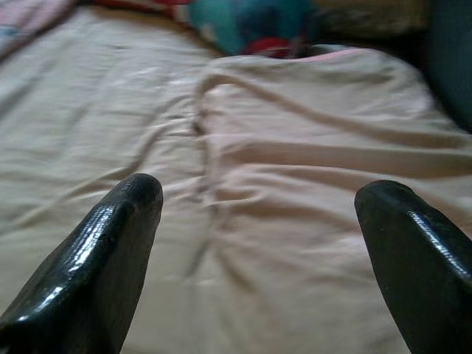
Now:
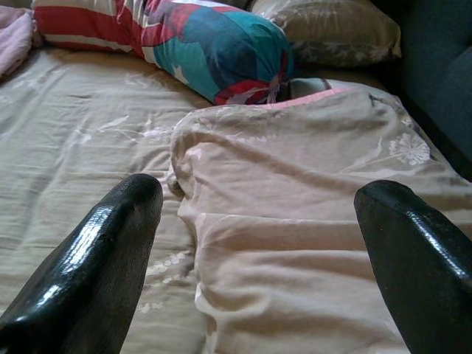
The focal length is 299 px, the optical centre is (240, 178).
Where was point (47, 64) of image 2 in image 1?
[87, 17]
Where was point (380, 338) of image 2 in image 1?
[354, 228]
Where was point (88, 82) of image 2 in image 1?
[123, 35]
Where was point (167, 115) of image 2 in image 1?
[192, 68]
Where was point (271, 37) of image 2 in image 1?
out of view
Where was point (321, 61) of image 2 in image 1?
[343, 31]
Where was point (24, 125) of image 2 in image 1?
[65, 66]
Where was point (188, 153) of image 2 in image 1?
[209, 92]
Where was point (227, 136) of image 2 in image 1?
[246, 79]
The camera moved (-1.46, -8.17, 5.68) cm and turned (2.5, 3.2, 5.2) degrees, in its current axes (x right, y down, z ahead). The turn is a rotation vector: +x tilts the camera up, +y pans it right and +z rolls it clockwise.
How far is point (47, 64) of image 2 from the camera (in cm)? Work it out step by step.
In image 1: (87, 17)
Lens distortion: small
Without the rotation = (87, 17) rotated by (-2.5, -3.2, -5.2) degrees = (55, 44)
Parallax in y = 44 - 64 = -20 px
Pixels from centre = 44 - 178 = -134 px
Depth = (focal length * move down - pixels from centre * move ahead) / parallax = (299 * (-8.17) - (-134) * 5.68) / (-20) = (-2442.83 - (-761.12)) / (-20) = -1681.71 / (-20) = 84.1 cm
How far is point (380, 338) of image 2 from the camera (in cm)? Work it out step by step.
In image 1: (354, 228)
Lens distortion: small
Without the rotation = (354, 228) rotated by (-2.5, -3.2, -5.2) degrees = (341, 231)
Parallax in y = 231 - 338 = -107 px
Pixels from centre = 231 - 178 = 53 px
Depth = (focal length * move down - pixels from centre * move ahead) / parallax = (299 * (-8.17) - 53 * 5.68) / (-107) = (-2442.83 - 301.04) / (-107) = -2743.87 / (-107) = 25.6 cm
